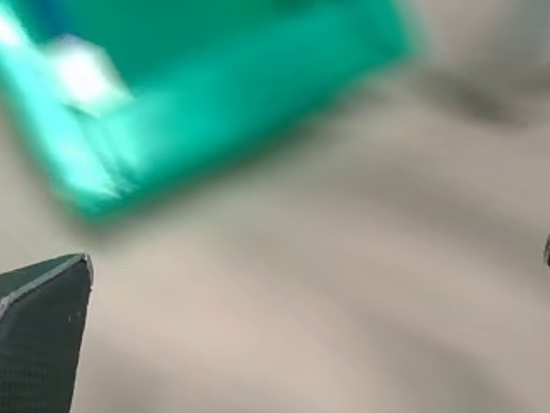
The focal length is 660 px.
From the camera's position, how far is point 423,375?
0.440ft

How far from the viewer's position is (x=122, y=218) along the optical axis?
190 mm

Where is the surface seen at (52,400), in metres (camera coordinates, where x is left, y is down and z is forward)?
(0.028, 0.025, 0.082)

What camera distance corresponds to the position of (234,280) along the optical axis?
0.542ft

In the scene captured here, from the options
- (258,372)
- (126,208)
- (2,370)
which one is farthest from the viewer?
(126,208)

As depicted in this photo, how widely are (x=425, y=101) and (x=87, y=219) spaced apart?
11.1cm

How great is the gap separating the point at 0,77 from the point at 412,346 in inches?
4.92

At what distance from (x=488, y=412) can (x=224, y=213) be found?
9.1 cm

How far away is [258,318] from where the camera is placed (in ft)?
0.507

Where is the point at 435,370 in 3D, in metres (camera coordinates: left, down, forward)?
(-0.033, 0.034, 0.134)

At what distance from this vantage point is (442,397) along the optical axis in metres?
0.129

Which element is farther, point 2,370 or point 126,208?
point 126,208

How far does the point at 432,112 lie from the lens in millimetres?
207

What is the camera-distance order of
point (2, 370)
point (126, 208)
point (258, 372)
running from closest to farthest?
point (2, 370), point (258, 372), point (126, 208)

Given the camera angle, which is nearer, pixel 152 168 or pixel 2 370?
pixel 2 370

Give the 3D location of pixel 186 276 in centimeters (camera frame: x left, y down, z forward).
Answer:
(2.3, 1.8, 16.8)

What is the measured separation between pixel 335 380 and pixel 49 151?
0.097 metres

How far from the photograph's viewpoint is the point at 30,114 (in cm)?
17.5

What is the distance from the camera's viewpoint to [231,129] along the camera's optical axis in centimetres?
19.5

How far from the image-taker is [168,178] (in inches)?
7.53

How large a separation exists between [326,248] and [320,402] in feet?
0.152

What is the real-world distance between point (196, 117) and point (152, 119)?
0.041ft

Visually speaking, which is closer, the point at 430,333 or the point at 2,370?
the point at 2,370
